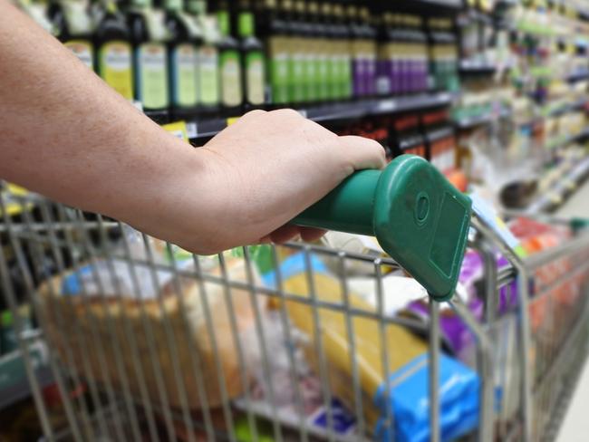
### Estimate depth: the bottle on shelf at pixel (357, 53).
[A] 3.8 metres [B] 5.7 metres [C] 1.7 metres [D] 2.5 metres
[D] 2.5 metres

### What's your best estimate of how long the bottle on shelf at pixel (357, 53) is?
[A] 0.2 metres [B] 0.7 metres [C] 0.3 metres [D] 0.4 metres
[C] 0.3 metres

